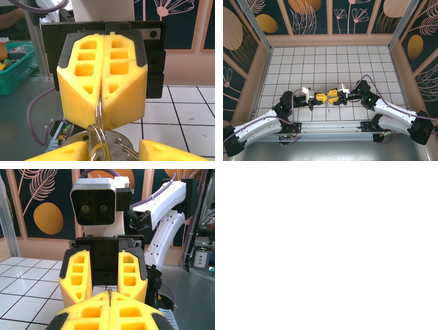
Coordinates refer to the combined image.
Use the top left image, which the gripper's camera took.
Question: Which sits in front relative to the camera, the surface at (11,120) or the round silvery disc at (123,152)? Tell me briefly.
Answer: Going with the round silvery disc at (123,152).

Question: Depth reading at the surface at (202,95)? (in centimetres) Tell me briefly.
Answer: 59.2 cm, roughly.

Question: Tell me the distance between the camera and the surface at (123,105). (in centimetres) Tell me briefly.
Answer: 9.0 cm, roughly.

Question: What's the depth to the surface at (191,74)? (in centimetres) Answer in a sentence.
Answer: Its depth is about 69.5 cm.

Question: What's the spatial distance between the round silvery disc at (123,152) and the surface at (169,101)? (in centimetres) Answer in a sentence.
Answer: That's roughly 50.9 cm.

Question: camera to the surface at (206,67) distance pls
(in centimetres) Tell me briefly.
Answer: Somewhere near 67.7 cm.

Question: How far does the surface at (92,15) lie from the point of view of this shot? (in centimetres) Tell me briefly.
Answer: Close to 15.7 cm.

